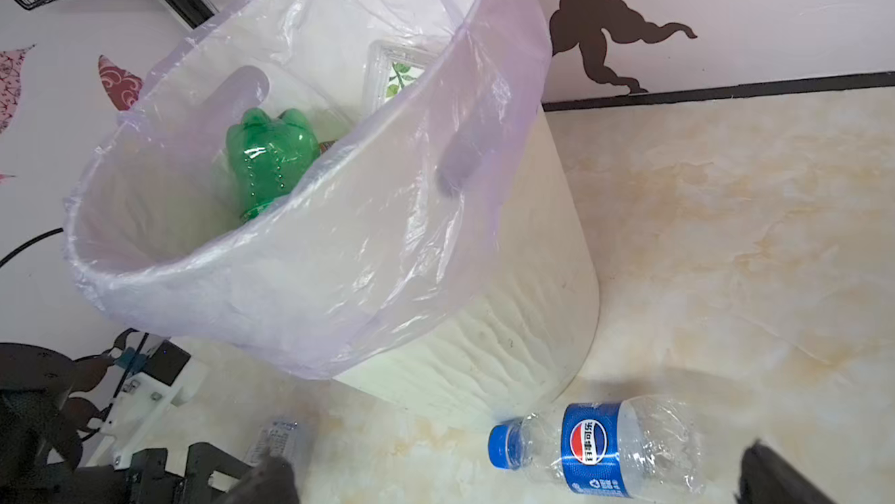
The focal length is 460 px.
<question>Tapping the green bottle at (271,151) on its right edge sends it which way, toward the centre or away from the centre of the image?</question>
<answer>Away from the centre</answer>
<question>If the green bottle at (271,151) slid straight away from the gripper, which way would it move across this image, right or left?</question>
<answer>Left</answer>
